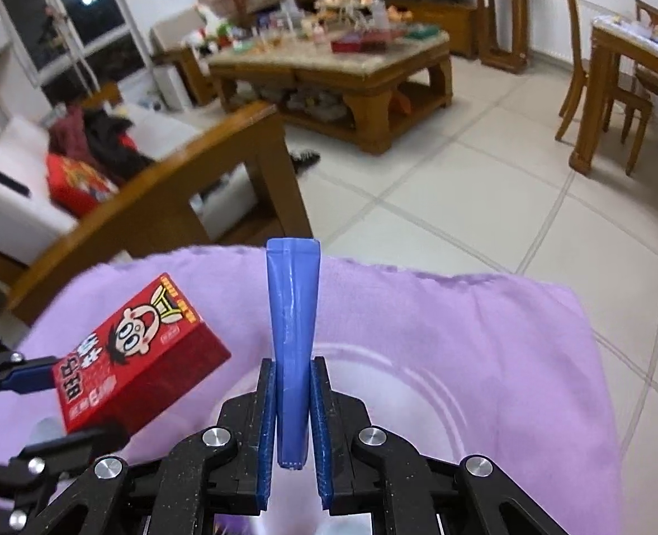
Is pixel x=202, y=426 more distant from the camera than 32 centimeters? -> no
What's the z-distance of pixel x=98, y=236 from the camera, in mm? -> 637 millimeters
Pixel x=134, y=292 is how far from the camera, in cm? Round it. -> 26 centimeters
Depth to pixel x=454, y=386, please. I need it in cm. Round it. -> 18 centimeters
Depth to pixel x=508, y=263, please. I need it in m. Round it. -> 1.09 meters
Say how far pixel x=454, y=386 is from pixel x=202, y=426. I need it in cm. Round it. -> 15 centimeters
